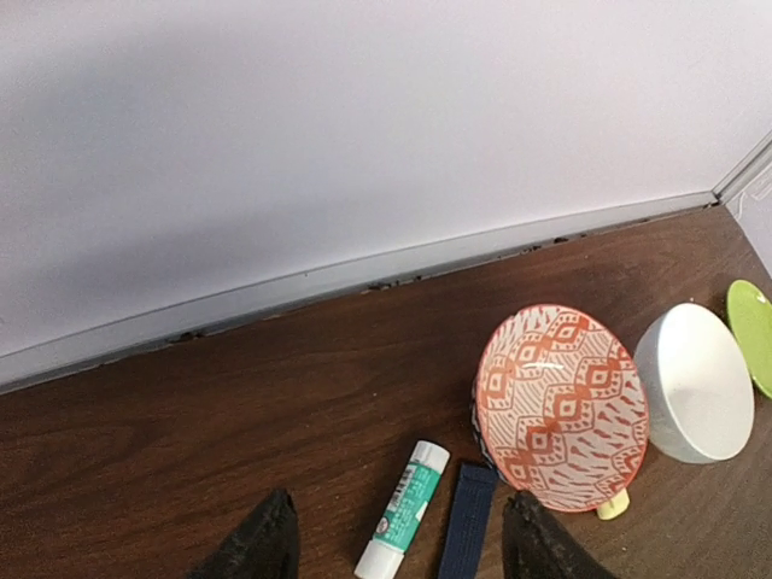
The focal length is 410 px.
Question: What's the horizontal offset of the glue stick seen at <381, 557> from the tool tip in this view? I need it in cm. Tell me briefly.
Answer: Something like 0.9 cm left.

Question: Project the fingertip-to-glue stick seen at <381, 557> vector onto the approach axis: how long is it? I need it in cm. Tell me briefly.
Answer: That'd be 4.6 cm.

